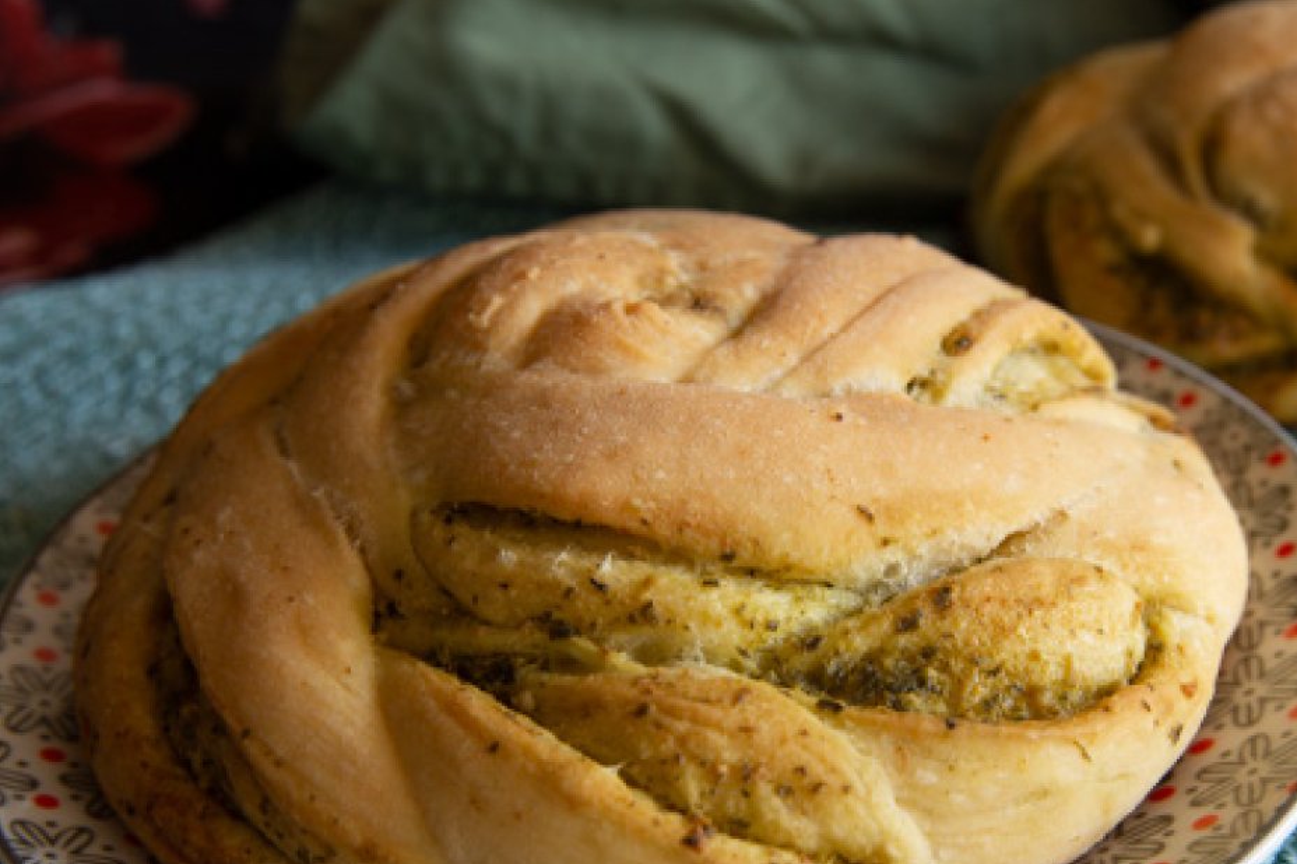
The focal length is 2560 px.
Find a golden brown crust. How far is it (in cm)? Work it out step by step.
Position in the image: (656, 599)
Edges: (85, 649), (1243, 548)
Size in pixels = sqrt((1243 - 85)**2 + (649 - 548)**2) = 1162 px
Actual size ~ 17.0 cm
Depth = focal length * actual size / size in pixels = 2560 * 17.0 / 1162 = 37.5 cm
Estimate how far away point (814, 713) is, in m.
0.36
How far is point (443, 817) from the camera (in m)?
0.36
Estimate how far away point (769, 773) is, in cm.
35.7
